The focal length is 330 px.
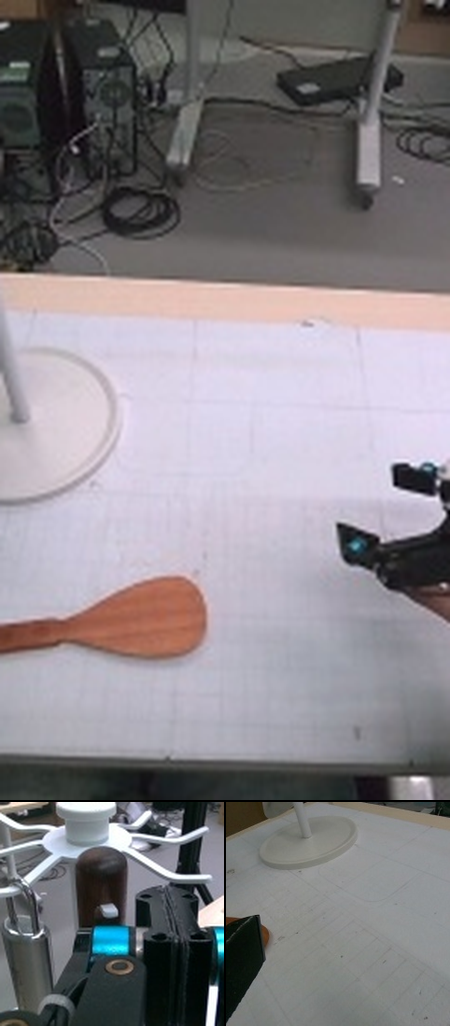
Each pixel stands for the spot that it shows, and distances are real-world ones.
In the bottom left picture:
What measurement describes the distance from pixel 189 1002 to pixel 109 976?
0.092ft

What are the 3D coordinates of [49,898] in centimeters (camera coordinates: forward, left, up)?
(202.2, 37.8, 9.8)

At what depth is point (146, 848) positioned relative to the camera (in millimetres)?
2631

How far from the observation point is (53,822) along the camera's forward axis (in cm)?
289.0

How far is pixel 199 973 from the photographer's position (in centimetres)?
8.3

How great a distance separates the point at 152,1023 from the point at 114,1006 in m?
0.03

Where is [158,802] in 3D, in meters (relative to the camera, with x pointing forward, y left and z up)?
(3.349, -0.482, 1.159)

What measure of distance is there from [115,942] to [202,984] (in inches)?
0.98

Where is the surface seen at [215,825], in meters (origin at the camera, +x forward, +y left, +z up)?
(3.079, -1.002, 0.855)

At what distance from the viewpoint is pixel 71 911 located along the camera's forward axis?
190.9cm

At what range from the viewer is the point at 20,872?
2.29 meters

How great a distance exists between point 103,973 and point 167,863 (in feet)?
7.93

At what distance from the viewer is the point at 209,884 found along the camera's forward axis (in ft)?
7.27

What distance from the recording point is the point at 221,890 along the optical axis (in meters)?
2.15

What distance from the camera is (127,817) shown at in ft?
8.60

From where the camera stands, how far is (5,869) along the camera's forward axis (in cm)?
224.3

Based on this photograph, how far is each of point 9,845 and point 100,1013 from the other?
206.0 cm
